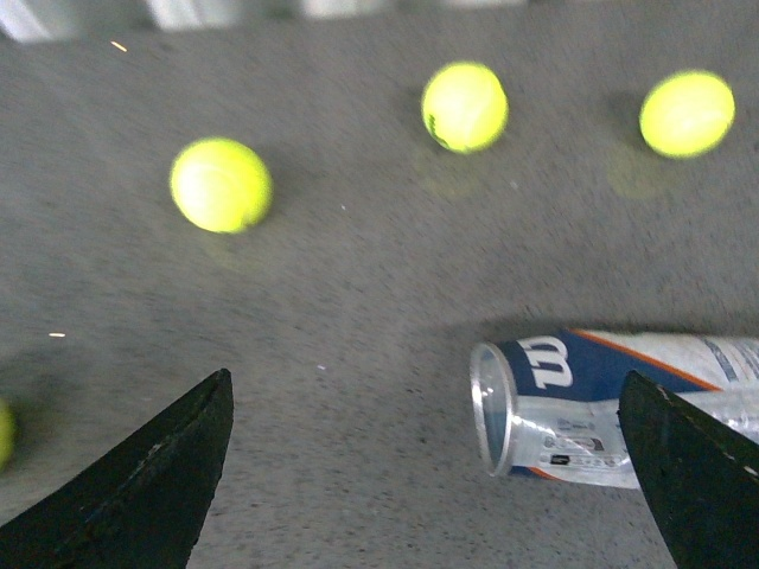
### Would you mind estimating how wide the fuzzy yellow-green tennis ball seen at (x=465, y=103) is?
Around 0.066 m, I'd say.

### what depth is the can at
Close to 0.244 m.

### How far away from the viewer does the fuzzy yellow-green tennis ball seen at (x=465, y=103) sit?
Its depth is about 0.362 m.

